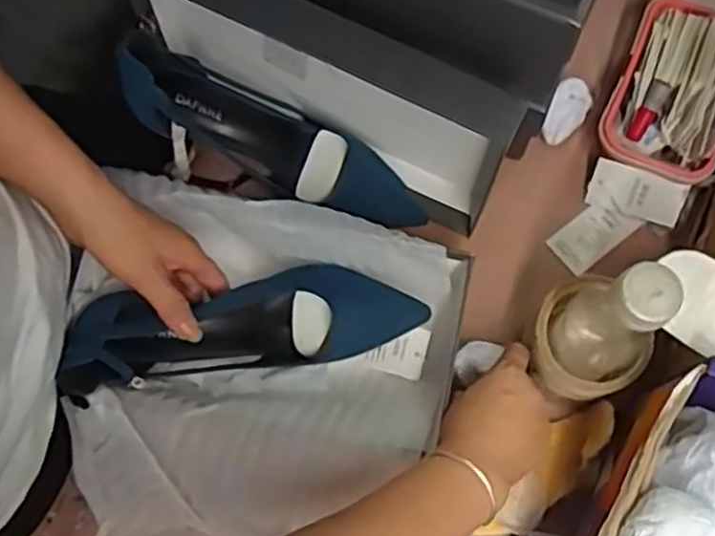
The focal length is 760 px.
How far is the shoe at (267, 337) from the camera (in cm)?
58.0
